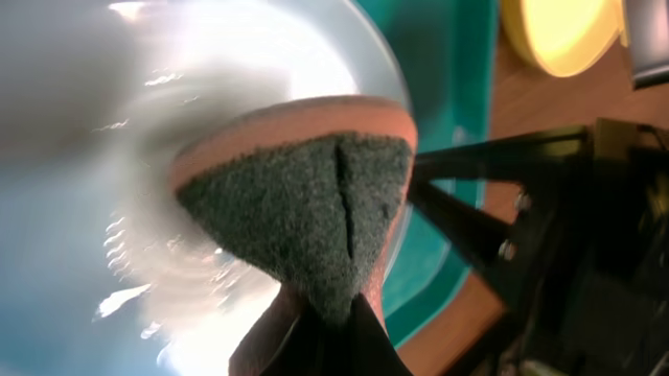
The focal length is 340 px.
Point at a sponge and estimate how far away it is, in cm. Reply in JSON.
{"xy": [289, 184], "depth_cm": 7.6}
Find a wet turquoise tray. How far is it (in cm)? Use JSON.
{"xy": [440, 31], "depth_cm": 16.8}
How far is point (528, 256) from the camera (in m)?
0.125
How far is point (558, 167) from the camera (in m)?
0.114
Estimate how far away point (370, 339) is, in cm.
6.6
